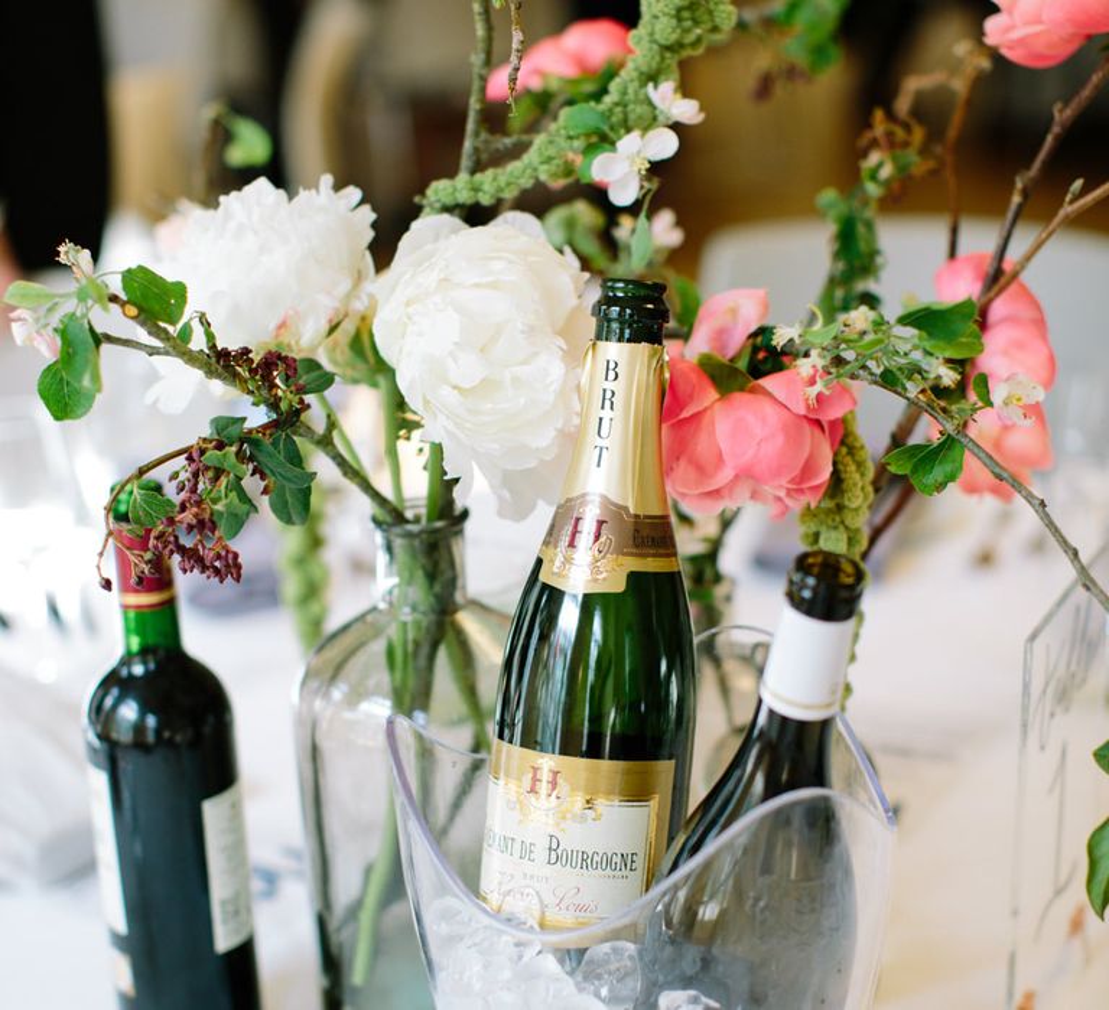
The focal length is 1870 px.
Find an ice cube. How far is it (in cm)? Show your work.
Position in the image: (611, 974)
Edges: (602, 944), (620, 1009)
Span in pixels = √((620 − 602)² + (1009 − 944)²) = 67 px
Real span ≈ 2.9 cm
Distance from the camera = focal length × real span ÷ span in pixels = 1870 × 2.9 ÷ 67 = 80.9 cm
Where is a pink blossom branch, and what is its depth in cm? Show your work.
Position in the image: (1008, 482)
Edges: (875, 381), (1106, 612)
Span in pixels = √((1106 − 875)² + (612 − 381)²) = 327 px
Real span ≈ 13.5 cm
Distance from the camera = focal length × real span ÷ span in pixels = 1870 × 13.5 ÷ 327 = 77.2 cm
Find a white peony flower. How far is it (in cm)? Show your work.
Position in the image: (487, 351)
Edges: (455, 218), (527, 512)
Span in pixels = √((527 − 455)² + (512 − 218)²) = 303 px
Real span ≈ 13.1 cm
Distance from the camera = focal length × real span ÷ span in pixels = 1870 × 13.1 ÷ 303 = 80.8 cm
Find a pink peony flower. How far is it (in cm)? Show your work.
Position in the image: (999, 365)
Edges: (985, 253), (1011, 495)
Span in pixels = √((1011 − 985)² + (495 − 253)²) = 243 px
Real span ≈ 11.7 cm
Distance from the camera = focal length × real span ÷ span in pixels = 1870 × 11.7 ÷ 243 = 90.0 cm
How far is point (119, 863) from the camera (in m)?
0.93
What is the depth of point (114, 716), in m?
0.92
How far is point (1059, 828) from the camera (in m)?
1.01
